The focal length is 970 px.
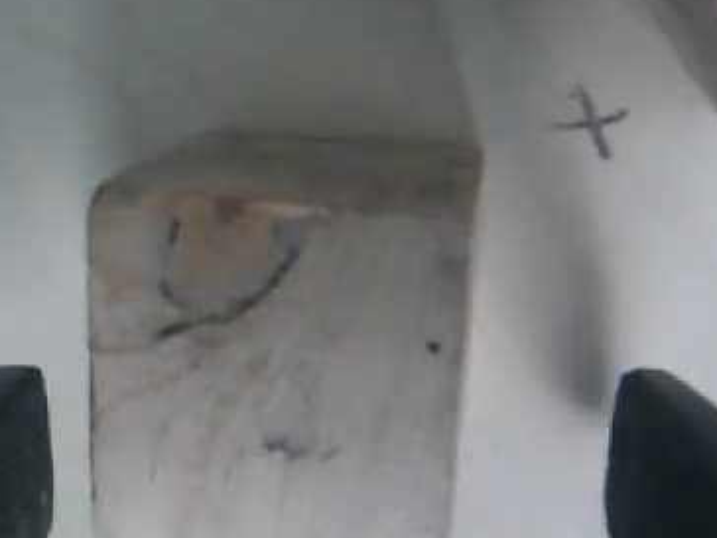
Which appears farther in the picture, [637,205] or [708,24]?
[637,205]

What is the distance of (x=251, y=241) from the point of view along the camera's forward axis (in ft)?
0.317

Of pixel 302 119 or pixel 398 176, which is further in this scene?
pixel 302 119

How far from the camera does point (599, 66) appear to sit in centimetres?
12.3

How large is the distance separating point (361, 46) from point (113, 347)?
0.052 m

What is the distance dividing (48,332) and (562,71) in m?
0.085

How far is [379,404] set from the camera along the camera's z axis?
99 millimetres

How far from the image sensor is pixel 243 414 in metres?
0.102

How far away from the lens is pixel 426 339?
9.6 centimetres

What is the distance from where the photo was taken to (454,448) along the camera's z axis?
10.0 cm

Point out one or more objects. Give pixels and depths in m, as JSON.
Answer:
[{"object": "small pen cross", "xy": [593, 123], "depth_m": 0.125}, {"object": "smallest cube", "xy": [278, 367], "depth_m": 0.100}]

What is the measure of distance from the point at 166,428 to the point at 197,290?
1.6cm

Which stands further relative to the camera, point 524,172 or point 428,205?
point 524,172

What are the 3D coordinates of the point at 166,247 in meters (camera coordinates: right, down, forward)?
(-0.020, -0.002, 0.098)

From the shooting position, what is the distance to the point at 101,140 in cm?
13.8

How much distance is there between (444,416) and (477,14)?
5.4cm

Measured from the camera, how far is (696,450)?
10.0 cm

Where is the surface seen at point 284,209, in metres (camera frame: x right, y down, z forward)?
(-0.007, -0.006, 0.096)
